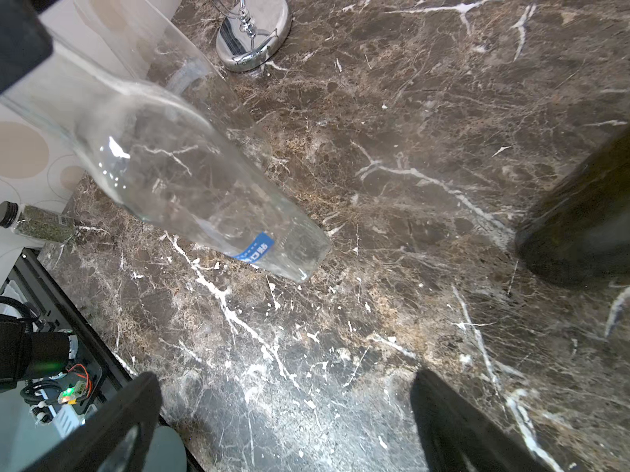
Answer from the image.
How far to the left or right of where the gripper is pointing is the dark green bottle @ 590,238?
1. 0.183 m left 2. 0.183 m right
2
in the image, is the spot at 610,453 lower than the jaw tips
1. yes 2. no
1
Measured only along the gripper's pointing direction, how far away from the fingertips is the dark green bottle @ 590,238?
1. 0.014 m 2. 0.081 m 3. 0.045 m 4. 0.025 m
2
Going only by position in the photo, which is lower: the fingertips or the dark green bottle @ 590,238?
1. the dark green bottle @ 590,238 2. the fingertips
2
